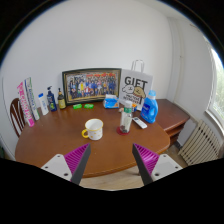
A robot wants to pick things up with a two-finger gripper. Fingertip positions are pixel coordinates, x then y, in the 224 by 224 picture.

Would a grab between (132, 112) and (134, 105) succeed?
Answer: No

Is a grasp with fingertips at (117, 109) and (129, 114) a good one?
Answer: No

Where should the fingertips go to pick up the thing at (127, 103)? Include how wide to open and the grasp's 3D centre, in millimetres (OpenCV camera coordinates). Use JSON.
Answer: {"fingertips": [[122, 105], [133, 110]], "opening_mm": 67, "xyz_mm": [81, -20, 457]}

